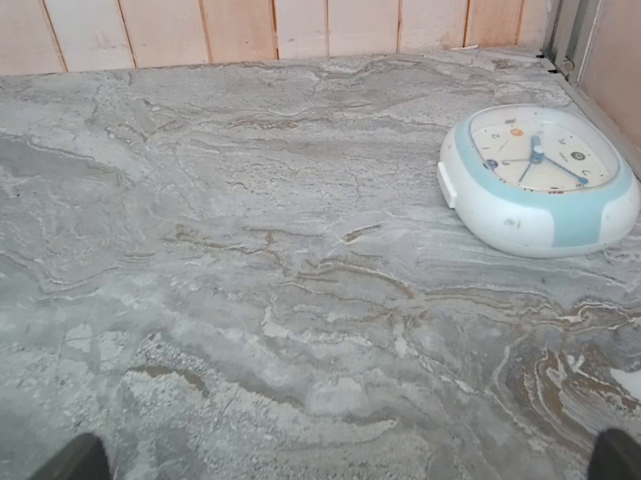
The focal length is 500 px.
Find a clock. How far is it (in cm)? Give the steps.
Location: (539, 188)
Opposite edges: (439, 180), (634, 180)
Apparent size = 634 - 439 = 195 px
Real size ≈ 9.9 cm
Distance = focal length × real size / apparent size = 500 × 9.9 / 195 = 25.4 cm
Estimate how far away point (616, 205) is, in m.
0.247
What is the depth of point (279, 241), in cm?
27.9
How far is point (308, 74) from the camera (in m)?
0.425
